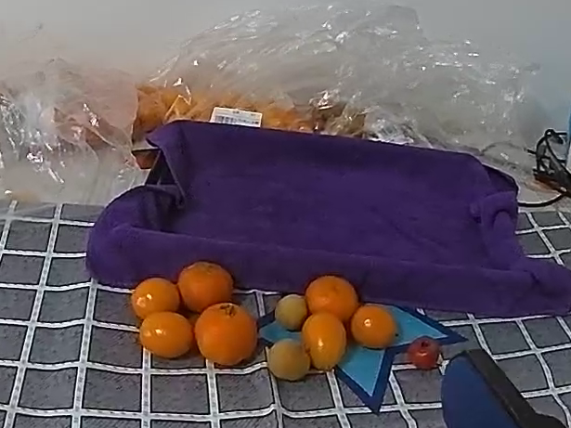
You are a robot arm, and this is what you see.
If the purple towel at (x=419, y=226) swapped spots with whatever lies at the centre of the frame, would the purple towel at (x=419, y=226) head right or left?
A) right
B) left
B
Would swinging the camera left bring the purple towel at (x=419, y=226) closer to the middle of the image?
A) yes
B) no
B
